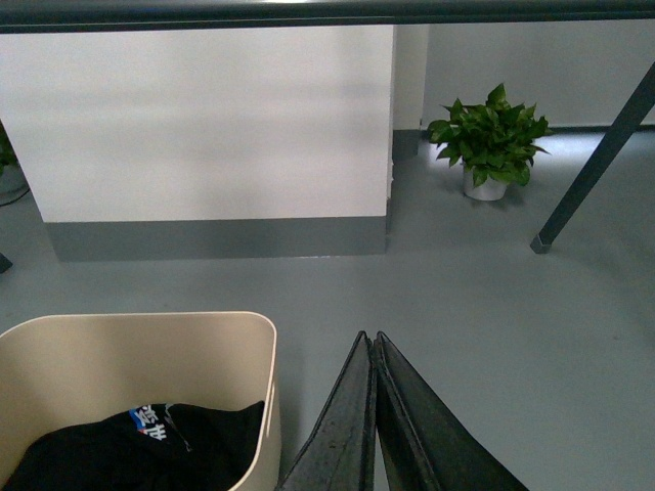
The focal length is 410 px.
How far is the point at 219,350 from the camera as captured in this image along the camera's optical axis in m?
0.59

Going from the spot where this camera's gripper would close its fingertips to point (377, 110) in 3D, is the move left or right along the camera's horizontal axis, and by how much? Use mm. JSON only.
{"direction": "right", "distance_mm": 106}

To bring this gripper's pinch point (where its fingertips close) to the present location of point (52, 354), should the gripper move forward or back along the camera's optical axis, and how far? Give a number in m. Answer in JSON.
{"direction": "forward", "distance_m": 0.468}

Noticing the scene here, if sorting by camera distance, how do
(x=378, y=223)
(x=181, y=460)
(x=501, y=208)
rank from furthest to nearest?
1. (x=501, y=208)
2. (x=378, y=223)
3. (x=181, y=460)

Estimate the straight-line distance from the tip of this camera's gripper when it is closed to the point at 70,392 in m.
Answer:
0.66

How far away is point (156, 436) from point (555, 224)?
101.0 centimetres

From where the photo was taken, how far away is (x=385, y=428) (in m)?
0.08

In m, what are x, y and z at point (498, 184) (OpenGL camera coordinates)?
(0.584, 0.225, -1.387)

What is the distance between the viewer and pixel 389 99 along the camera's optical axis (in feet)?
3.03

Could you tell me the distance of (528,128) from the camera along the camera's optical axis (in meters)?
1.36

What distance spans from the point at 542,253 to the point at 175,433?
102.4 centimetres

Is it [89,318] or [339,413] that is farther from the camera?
[89,318]

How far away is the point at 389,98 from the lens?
0.92 meters

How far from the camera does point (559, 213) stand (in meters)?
1.01

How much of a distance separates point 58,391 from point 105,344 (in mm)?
106

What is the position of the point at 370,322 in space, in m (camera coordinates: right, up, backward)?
(0.094, -0.158, -0.892)

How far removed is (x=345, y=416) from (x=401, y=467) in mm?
16

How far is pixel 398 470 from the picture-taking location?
7.6cm

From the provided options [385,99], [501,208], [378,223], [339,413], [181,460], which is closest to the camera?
[339,413]

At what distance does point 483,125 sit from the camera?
53.38 inches

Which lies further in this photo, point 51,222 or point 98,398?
point 51,222

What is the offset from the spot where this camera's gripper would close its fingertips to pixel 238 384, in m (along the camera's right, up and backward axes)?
(-0.144, -0.183, -0.523)

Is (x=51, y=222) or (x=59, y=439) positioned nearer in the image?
(x=59, y=439)

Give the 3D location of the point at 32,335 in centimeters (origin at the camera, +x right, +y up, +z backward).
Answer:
(-39.8, -11.4, -54.3)

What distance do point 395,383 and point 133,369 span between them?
2.052 ft

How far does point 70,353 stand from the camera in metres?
0.58

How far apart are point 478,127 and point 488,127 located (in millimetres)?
39
